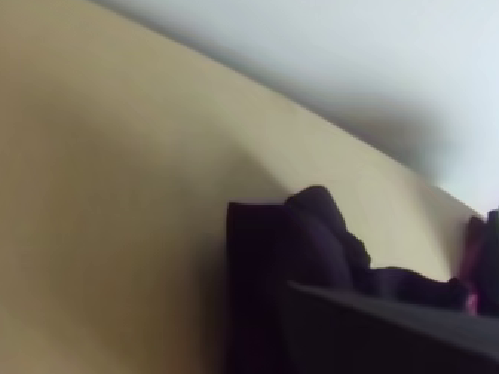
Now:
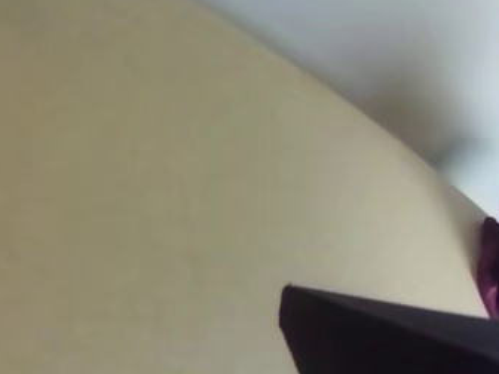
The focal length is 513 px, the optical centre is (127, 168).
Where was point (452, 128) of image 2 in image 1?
[420, 132]
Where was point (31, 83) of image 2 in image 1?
out of view
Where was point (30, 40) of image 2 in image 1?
out of view
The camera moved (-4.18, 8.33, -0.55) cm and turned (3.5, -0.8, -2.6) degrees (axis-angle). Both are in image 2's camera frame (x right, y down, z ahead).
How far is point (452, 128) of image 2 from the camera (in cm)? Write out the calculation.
Same point in image 1: (420, 132)
Lens distortion: too large to triangulate
Estimated depth: about 79.3 cm
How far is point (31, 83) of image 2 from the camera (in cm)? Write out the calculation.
Same point in image 1: out of view, so can't triangulate
Estimated depth: about 36.8 cm
